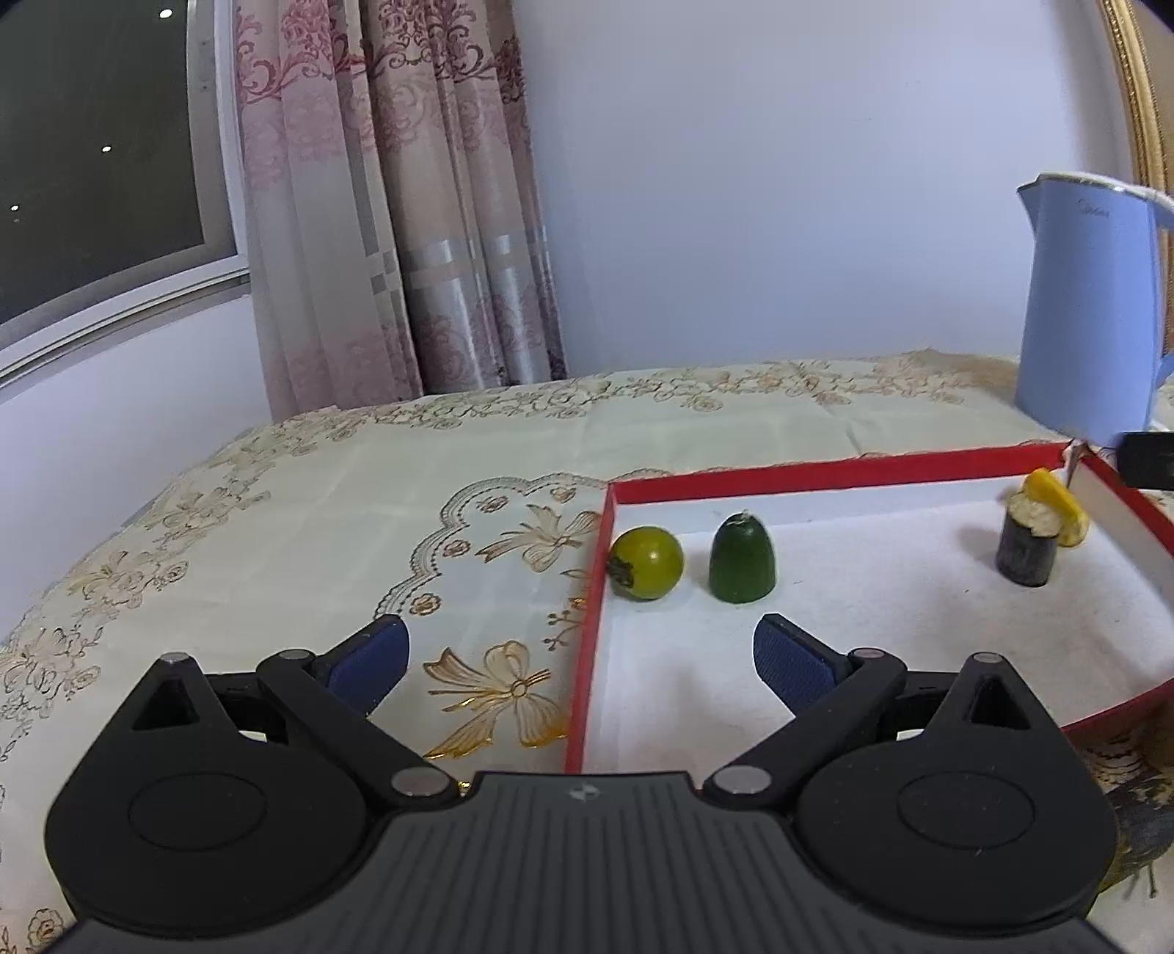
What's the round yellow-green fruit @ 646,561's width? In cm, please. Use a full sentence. Measured across, the round yellow-green fruit @ 646,561 comes to 3.6 cm.
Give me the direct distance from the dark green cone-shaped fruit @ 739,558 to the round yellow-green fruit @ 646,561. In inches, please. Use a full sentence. The vector from the dark green cone-shaped fruit @ 739,558 to the round yellow-green fruit @ 646,561 has a length of 1.7 in.
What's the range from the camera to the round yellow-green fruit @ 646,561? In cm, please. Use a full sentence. The estimated depth of the round yellow-green fruit @ 646,561 from the camera is 24.6 cm.
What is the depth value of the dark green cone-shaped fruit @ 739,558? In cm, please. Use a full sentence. The dark green cone-shaped fruit @ 739,558 lies at roughly 23.6 cm from the camera.
